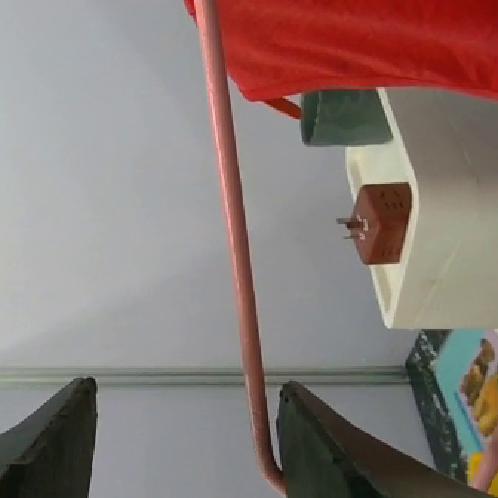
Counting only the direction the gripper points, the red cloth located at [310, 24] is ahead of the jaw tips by 25.6 cm.
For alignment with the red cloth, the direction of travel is right.
